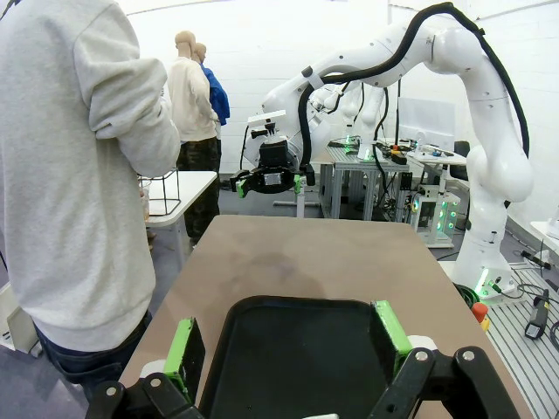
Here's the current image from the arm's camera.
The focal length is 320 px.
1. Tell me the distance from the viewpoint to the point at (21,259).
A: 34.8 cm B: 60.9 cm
A
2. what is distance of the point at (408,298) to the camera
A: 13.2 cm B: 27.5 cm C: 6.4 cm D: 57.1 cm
D
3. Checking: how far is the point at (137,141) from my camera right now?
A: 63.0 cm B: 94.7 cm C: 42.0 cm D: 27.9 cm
C
